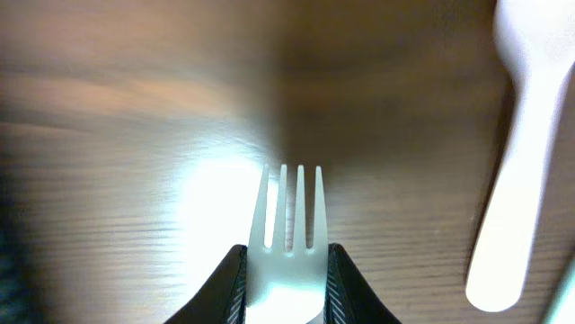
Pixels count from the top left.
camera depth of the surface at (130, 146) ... 5 inches.
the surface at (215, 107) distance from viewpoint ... 5 inches.
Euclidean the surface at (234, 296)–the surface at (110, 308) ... 6 inches.
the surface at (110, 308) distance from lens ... 7 inches.
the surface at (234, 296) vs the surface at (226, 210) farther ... The surface at (226, 210).
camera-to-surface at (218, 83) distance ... 5 inches.
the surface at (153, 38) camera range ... 5 inches.
